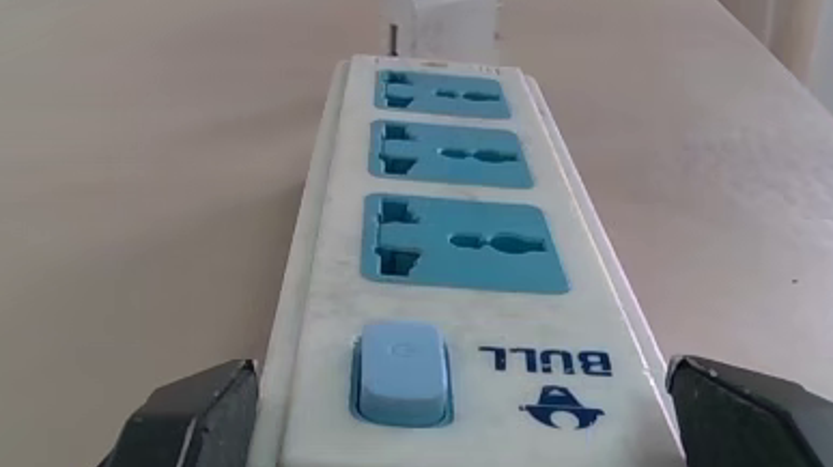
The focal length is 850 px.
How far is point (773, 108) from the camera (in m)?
0.310
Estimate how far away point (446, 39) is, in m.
0.279
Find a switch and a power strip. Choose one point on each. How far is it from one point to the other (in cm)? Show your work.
Switch: pixel (405, 377), depth ≈ 10.5 cm
Power strip: pixel (468, 448), depth ≈ 10.1 cm
Offset across the image ≈ 1.1 cm
Depth offset = 10.5 - 10.1 = 0.4 cm
Total distance = sqrt(offset across the image^2 + depth offset^2) = sqrt(1.1^2 + 0.4^2) = 1.2 cm
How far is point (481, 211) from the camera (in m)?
0.156
